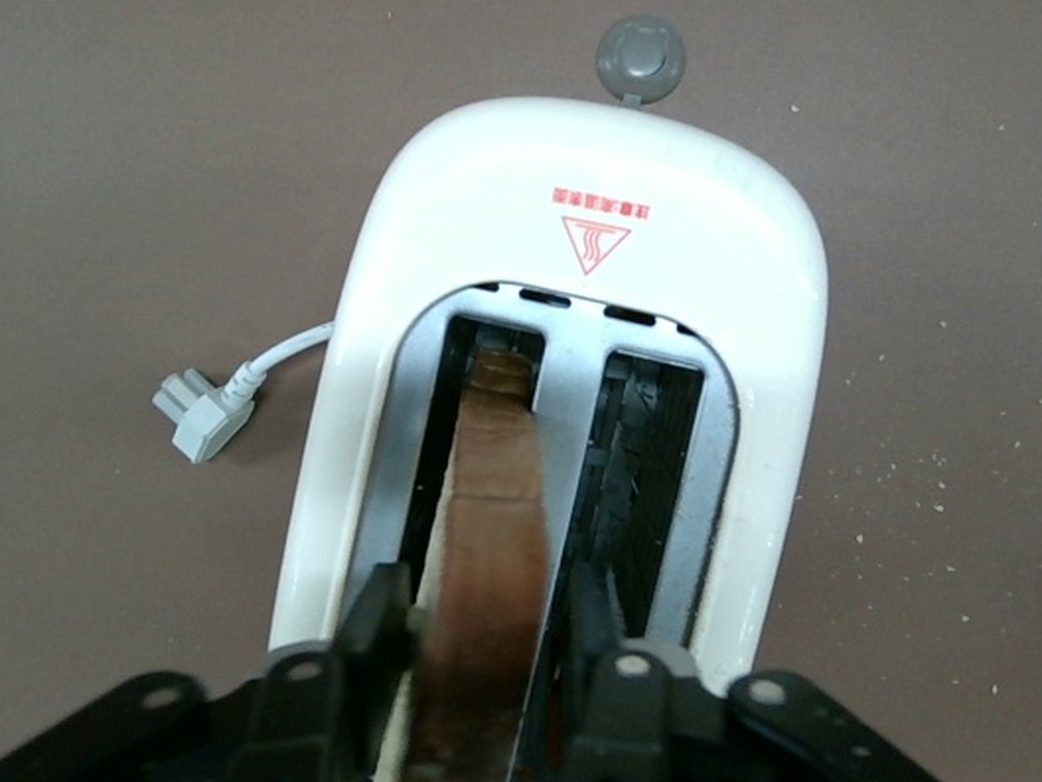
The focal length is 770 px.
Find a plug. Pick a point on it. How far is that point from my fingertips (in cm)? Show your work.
Where the fingertips would meet: at (489, 606), depth ≈ 16.4 cm
Plug: at (208, 415), depth ≈ 33.4 cm
Ahead = object depth - fingertip depth = 33.4 - 16.4 = 17.0 cm
Right of the fingertips ≈ -13.4 cm
Down from the fingertips ≈ -1.9 cm
Distance = sqrt(ahead^2 + right^2 + down^2) = sqrt(17.0^2 + (-13.4)^2 + (-1.9)^2) = 21.7 cm
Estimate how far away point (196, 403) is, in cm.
33.6
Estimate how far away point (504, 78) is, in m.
0.350
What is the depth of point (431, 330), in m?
0.195
